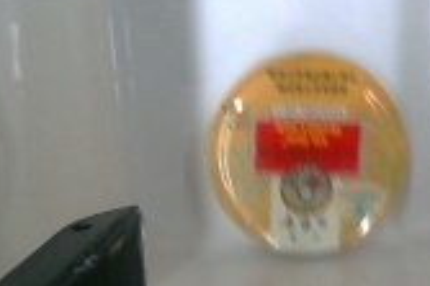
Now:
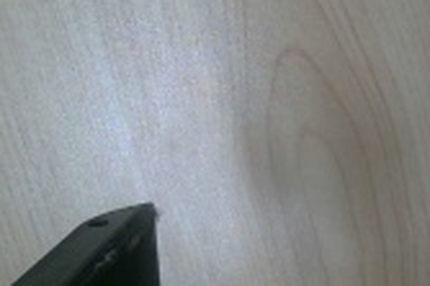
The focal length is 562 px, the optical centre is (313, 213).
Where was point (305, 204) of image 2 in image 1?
out of view
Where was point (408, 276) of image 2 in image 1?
out of view
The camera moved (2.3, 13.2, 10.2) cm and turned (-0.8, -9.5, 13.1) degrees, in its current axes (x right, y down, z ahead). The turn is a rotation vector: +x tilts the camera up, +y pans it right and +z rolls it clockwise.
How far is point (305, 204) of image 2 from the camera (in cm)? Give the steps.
Same point in image 1: out of view, so can't triangulate
Depth ≈ 15.3 cm
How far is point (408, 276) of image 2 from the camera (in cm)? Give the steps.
Same point in image 1: out of view, so can't triangulate
Depth ≈ 15.7 cm
